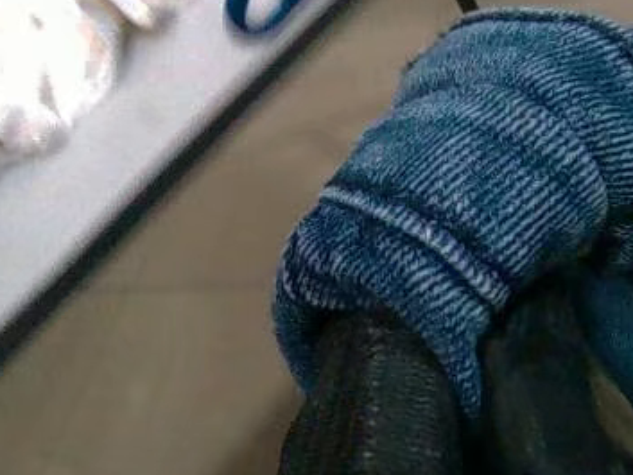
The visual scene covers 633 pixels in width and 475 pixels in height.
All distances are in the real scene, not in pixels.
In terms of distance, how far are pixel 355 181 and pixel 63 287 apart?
0.26 meters

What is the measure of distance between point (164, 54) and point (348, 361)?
343mm

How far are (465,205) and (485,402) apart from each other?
20 mm

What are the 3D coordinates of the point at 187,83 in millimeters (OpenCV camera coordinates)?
(-62, -73, 355)

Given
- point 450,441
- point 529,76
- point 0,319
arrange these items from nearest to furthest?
point 450,441
point 529,76
point 0,319

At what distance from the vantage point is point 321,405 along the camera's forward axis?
6.7 centimetres

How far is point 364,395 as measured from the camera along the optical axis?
0.06 m

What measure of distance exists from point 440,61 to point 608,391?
50 millimetres

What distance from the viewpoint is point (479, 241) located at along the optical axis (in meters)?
0.07

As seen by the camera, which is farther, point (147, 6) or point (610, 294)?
point (147, 6)

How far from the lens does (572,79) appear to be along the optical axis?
8.4 centimetres

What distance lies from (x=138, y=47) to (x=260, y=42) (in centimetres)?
9.3

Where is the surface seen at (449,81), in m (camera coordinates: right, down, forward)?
(0.017, -0.020, 0.091)

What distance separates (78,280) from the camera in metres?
0.32

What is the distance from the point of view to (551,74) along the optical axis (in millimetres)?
85

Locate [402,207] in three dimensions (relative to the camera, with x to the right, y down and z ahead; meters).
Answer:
(0.009, -0.003, 0.074)

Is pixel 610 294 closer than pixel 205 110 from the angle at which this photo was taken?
Yes

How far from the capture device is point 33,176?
37.4 centimetres

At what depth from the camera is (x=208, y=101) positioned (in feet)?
1.10

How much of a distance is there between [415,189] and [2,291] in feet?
0.95

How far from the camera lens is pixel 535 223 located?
74 millimetres

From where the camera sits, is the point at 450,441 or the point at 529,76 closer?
the point at 450,441

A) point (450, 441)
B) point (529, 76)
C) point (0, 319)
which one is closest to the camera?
point (450, 441)
